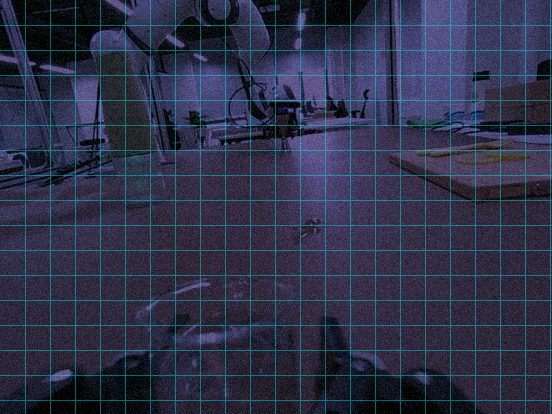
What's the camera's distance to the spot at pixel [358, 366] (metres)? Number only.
0.111
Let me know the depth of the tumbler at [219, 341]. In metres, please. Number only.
0.148
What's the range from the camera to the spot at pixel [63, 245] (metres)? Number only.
0.386
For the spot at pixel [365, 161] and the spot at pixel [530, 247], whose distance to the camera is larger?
spot at pixel [365, 161]
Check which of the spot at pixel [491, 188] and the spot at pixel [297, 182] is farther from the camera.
spot at pixel [297, 182]
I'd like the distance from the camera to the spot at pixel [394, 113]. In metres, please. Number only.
1.626
